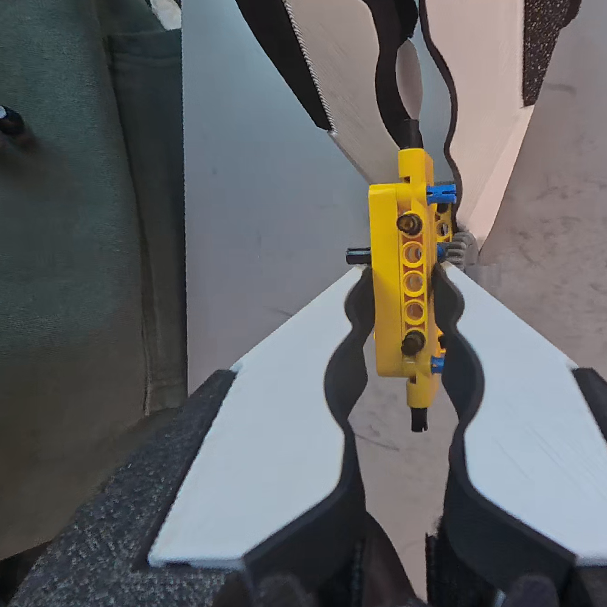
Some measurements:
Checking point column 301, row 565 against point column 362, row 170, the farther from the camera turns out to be point column 362, row 170.
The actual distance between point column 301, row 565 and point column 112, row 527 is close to 2.6 cm.
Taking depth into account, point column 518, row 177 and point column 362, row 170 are 7.5 cm apart.
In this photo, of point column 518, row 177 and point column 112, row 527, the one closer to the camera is point column 112, row 527.
